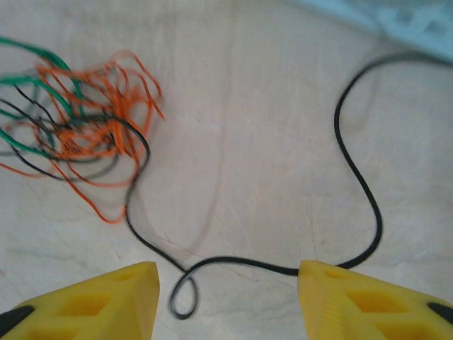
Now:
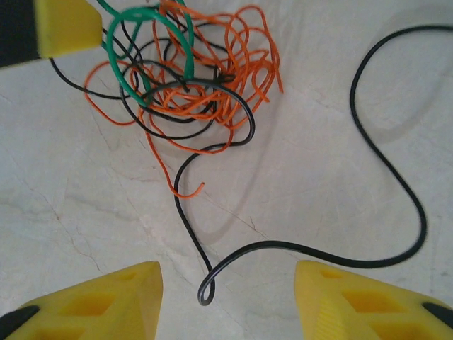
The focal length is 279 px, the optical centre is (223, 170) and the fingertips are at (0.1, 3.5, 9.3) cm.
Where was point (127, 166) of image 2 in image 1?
[56, 211]
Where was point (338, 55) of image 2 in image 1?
[206, 79]
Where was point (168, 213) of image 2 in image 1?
[98, 244]
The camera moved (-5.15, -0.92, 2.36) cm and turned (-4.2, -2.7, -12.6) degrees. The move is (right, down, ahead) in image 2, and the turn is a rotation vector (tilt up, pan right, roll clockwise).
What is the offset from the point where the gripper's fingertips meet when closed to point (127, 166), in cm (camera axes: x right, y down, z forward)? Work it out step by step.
Match in image 1: (56, 211)
Lens distortion: small
Corrected for the turn = (56, 211) rotated by (4.2, 2.7, 12.6) degrees = (71, 155)
Parallax in x = 71 - 127 = -56 px
Pixels from centre = 71 - 223 = -152 px
Depth = (focal length * move right - pixels from centre * move ahead) / parallax = (279 * (-5.15) - (-152) * 2.36) / (-56) = (-1436.85 - (-358.72)) / (-56) = -1078.13 / (-56) = 19.3 cm
Right of the camera = (x - centre x) * depth / focal length = (127 - 223) * 19.3 / 279 = -6.6 cm
Down from the camera = (y - centre y) * depth / focal length = (166 - 170) * 19.3 / 279 = -0.3 cm
Offset = (right, down, depth) - fingertips = (-6.6, -0.3, 19.3) - (0.1, 3.5, 9.3) = (-6.7, -3.8, 10.0) cm
Would closing now pinch that exact spot? no
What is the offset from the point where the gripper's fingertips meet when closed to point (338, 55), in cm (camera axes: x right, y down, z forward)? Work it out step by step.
Match in image 1: (206, 79)
Lens distortion: small
Corrected for the turn = (206, 79) rotated by (4.2, 2.7, 12.6) degrees = (242, 56)
Parallax in x = 242 - 338 = -96 px
Pixels from centre = 242 - 223 = 19 px
Depth = (focal length * move right - pixels from centre * move ahead) / parallax = (279 * (-5.15) - 19 * 2.36) / (-96) = (-1436.85 - 44.84) / (-96) = -1481.69 / (-96) = 15.4 cm
Right of the camera = (x - centre x) * depth / focal length = (338 - 223) * 15.4 / 279 = 6.3 cm
Down from the camera = (y - centre y) * depth / focal length = (55 - 170) * 15.4 / 279 = -6.3 cm
Offset = (right, down, depth) - fingertips = (6.3, -6.3, 15.4) - (0.1, 3.5, 9.3) = (6.2, -9.8, 6.1) cm
Would closing now pinch that exact spot? no
